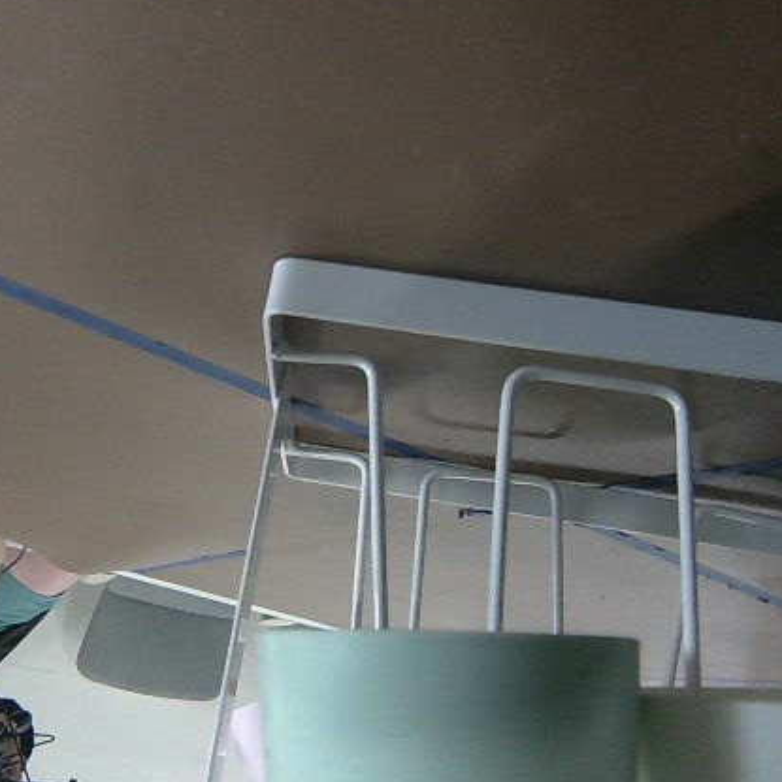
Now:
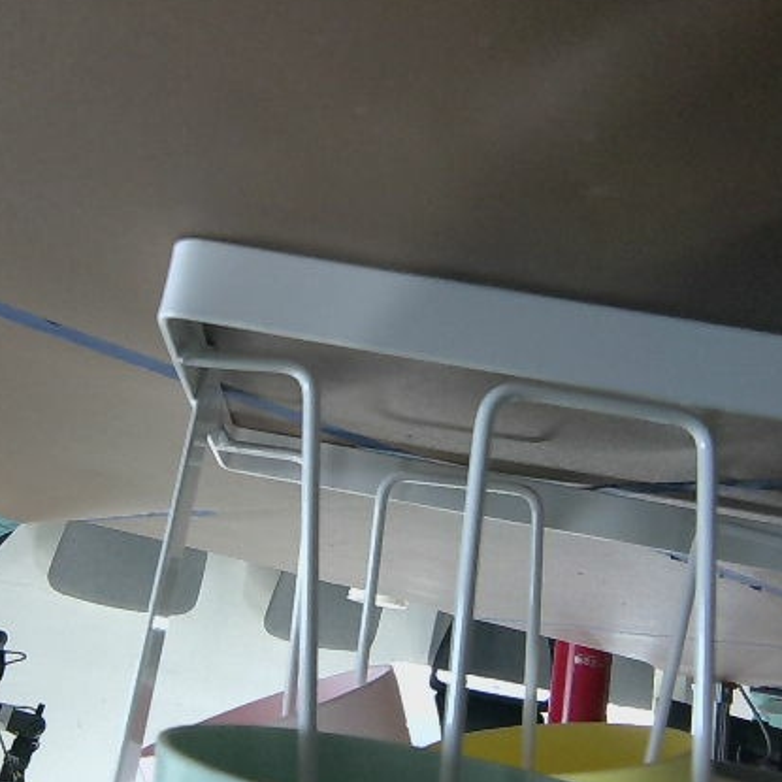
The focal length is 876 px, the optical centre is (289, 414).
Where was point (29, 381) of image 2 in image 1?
[126, 405]
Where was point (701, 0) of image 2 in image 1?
[631, 73]
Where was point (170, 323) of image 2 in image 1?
[272, 320]
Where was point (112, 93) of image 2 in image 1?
[250, 148]
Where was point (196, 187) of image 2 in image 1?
[298, 216]
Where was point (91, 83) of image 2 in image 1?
[237, 142]
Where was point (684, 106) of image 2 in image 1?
[631, 141]
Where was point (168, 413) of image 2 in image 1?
[241, 431]
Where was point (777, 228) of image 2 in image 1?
[707, 227]
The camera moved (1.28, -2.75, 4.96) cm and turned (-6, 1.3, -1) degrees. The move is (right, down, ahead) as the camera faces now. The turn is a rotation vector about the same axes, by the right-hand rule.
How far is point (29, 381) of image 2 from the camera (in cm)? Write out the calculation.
Same point in image 1: (126, 405)
Lens distortion: small
Without the rotation = (126, 405) rotated by (6, -1.3, 1) degrees = (105, 310)
Shift in x = 105 - 29 = 76 px
Pixels from centre = 105 - 289 = -184 px
Depth = (focal length × move right - pixels from centre × move ahead) / shift = (876 × 1.28 - (-184) × 4.96) / 76 = (1121.28 - (-912.64)) / 76 = 2033.92 / 76 = 26.8 cm
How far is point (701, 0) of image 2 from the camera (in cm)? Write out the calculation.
Same point in image 1: (631, 73)
Lens distortion: small
Without the rotation = (631, 73) rotated by (6, -1.3, 1) degrees = (631, -28)
Shift in x = 631 - 701 = -70 px
Pixels from centre = 631 - 289 = 342 px
Depth = (focal length × move right - pixels from centre × move ahead) / shift = (876 × 1.28 - 342 × 4.96) / (-70) = (1121.28 - 1696.32) / (-70) = -575.04 / (-70) = 8.2 cm
